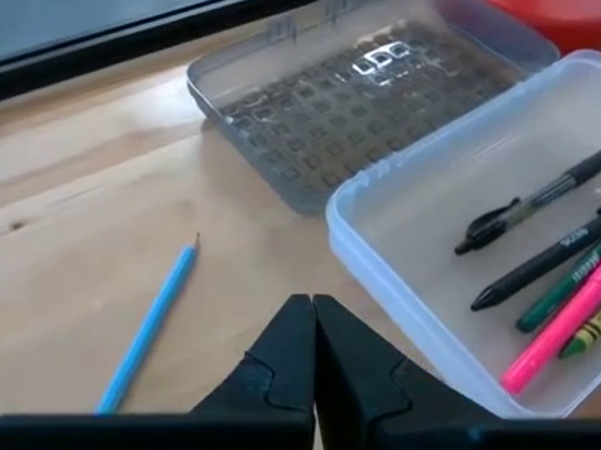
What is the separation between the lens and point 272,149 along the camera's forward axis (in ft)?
0.98

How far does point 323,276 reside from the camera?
25.3 cm

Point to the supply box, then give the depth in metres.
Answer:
(427, 207), 0.280 metres

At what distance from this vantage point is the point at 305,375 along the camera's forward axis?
6.8 cm

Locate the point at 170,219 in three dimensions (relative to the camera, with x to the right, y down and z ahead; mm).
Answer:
(-73, -3, 270)

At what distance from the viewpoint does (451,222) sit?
0.27m

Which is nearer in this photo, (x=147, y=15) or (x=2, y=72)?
(x=2, y=72)

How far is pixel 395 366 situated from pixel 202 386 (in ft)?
0.54

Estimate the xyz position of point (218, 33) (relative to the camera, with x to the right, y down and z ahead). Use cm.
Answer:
(-6.5, -15.0, 38.1)

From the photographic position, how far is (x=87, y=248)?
255mm

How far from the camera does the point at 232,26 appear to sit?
1.263ft

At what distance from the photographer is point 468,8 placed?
368 mm

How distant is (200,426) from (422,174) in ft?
0.84

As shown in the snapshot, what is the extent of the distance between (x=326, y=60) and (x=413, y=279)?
0.18 metres

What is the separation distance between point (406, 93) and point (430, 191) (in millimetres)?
88

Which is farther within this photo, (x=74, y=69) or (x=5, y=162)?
(x=74, y=69)

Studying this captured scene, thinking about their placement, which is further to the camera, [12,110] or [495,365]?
[12,110]

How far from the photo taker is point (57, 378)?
0.699 feet
